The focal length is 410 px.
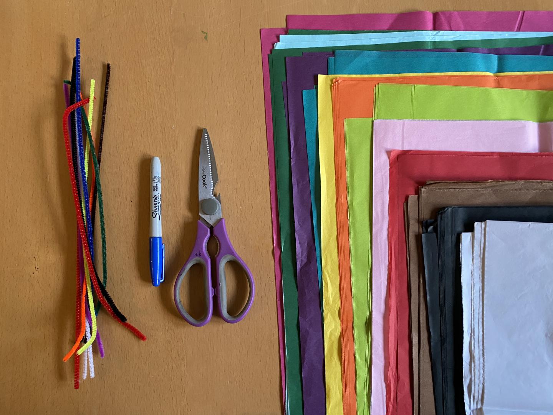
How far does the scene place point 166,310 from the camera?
56 centimetres

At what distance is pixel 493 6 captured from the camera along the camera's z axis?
0.58 m

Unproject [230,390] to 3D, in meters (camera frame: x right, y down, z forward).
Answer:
(-0.06, 0.25, 0.55)

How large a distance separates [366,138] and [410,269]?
0.59 feet

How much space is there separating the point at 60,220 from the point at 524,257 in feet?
1.99

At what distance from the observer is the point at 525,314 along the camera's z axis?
0.50 m

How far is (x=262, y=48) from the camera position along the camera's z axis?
58 centimetres

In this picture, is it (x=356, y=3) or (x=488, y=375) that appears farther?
(x=356, y=3)

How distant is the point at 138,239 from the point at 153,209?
0.05 metres

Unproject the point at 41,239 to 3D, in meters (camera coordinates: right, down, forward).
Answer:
(-0.32, 0.04, 0.57)

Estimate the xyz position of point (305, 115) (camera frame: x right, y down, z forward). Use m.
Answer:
(0.04, -0.12, 0.56)

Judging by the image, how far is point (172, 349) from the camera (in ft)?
1.82

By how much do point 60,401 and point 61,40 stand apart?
0.50m

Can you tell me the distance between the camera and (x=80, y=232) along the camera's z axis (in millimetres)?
540

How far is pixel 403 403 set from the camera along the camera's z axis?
527 mm

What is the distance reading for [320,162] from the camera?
1.81 ft

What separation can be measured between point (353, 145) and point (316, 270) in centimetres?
17

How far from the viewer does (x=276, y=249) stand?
1.83ft

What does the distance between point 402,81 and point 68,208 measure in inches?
19.3
